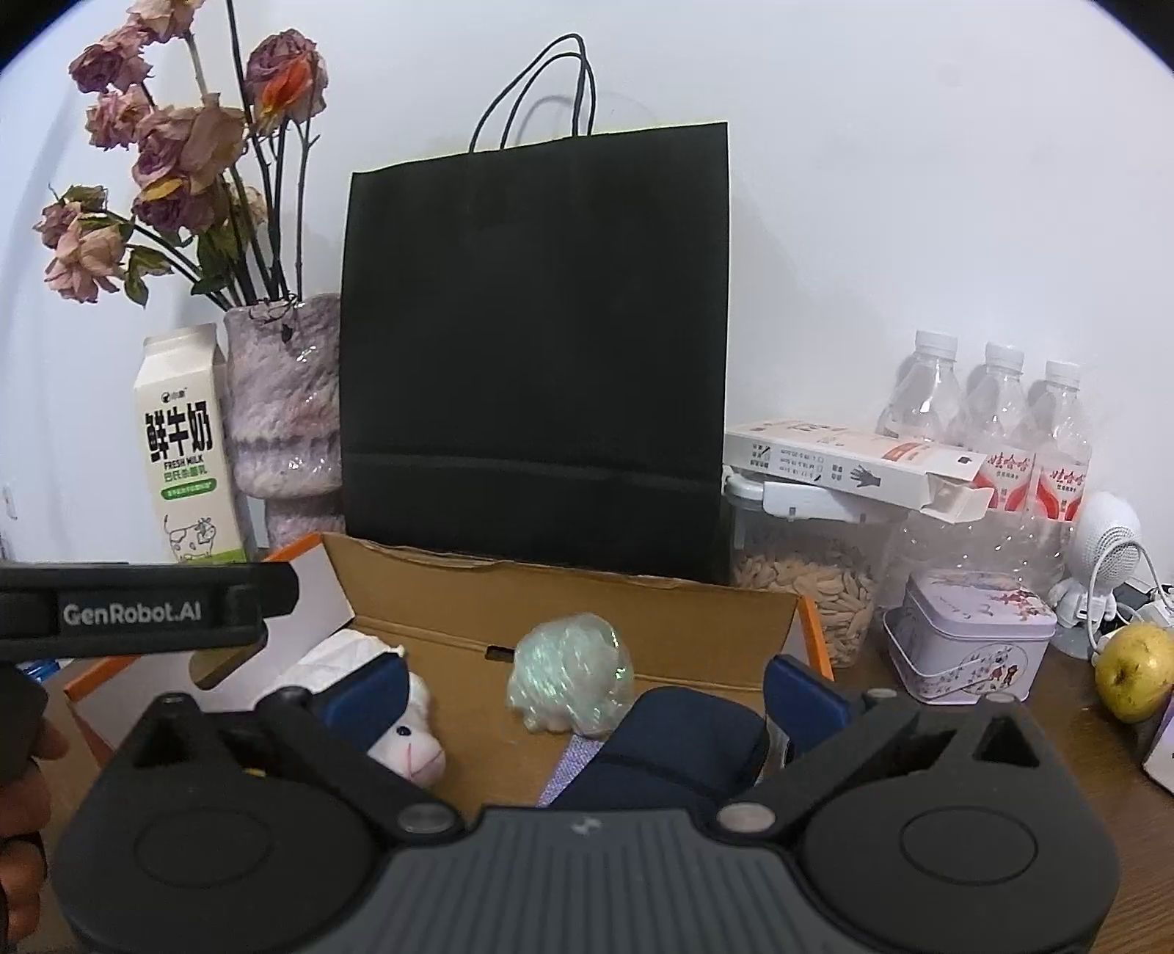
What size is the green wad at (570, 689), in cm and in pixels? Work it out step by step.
Real span ≈ 6.3 cm
Endpoints: (565, 732), (579, 614)
Span in the image = √((579 - 565)² + (732 - 614)²) = 119 px
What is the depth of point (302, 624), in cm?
32.6
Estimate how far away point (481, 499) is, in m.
0.332
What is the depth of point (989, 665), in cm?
26.6
